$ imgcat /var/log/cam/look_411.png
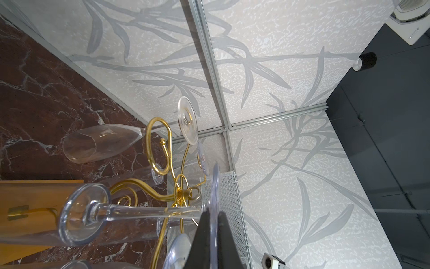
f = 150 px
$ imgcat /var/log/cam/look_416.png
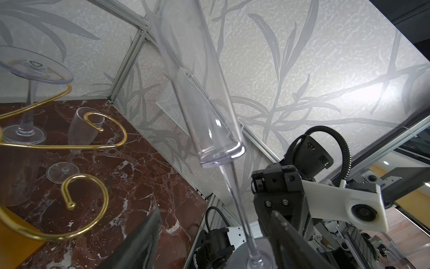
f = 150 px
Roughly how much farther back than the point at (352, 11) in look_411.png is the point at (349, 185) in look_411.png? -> Looks like 27.0 centimetres.
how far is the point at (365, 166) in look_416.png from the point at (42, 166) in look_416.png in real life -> Looks like 106.6 centimetres.
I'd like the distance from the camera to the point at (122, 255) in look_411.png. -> The depth is 46.7 centimetres.
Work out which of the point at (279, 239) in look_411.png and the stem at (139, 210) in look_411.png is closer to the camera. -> The stem at (139, 210) in look_411.png is closer.
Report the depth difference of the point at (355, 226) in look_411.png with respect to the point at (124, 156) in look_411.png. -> Roughly 9.7 centimetres.
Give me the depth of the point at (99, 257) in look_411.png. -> The camera is 39.6 centimetres from the point at (99, 257) in look_411.png.
